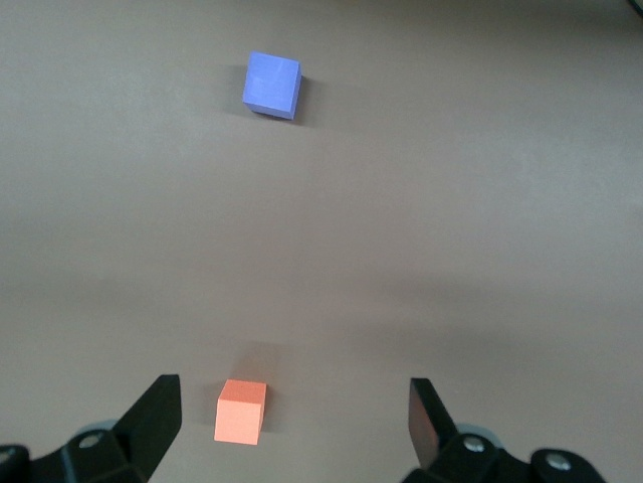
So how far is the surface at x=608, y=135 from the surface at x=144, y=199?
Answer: roughly 25.9 inches
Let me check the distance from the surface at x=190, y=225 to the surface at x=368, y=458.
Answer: It's about 17.7 inches.
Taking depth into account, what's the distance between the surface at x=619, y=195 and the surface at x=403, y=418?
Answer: About 18.0 inches.
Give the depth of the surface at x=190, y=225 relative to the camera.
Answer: About 21.6 inches.
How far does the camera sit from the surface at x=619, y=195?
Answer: About 21.8 inches from the camera.
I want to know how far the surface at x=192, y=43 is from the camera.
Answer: 20.2 inches.
